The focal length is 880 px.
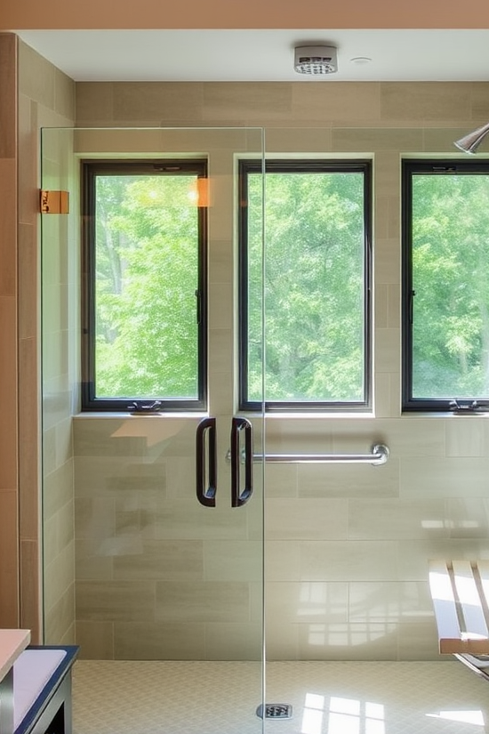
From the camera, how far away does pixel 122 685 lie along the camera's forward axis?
2.96 m

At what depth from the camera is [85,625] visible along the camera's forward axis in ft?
9.66

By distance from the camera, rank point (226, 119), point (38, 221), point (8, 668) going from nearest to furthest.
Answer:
point (8, 668) < point (38, 221) < point (226, 119)

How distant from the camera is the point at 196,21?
2531mm

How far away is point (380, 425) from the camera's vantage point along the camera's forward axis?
3.31 meters

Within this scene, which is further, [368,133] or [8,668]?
[368,133]

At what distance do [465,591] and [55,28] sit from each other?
2.21m

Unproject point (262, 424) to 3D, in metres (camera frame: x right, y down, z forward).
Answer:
(0.06, 0.18, 2.84)

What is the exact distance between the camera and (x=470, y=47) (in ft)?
8.75

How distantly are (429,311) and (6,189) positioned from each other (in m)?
1.51

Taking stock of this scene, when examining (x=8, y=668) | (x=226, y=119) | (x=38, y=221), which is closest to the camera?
(x=8, y=668)

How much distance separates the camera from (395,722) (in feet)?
9.63

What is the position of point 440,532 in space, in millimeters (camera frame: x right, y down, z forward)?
(685, 570, 3131)

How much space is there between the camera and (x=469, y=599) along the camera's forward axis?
2.94 metres

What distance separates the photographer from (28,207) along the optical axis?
2.72 metres

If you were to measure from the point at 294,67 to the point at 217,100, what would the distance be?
0.48 meters

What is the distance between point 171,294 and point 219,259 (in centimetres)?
19

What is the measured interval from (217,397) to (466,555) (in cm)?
106

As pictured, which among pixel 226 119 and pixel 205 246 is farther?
pixel 226 119

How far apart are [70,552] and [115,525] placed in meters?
0.16

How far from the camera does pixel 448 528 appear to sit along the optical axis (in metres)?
3.11

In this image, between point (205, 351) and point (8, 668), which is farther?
point (205, 351)

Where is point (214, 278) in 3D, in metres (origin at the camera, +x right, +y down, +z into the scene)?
(-0.09, -0.28, 2.76)
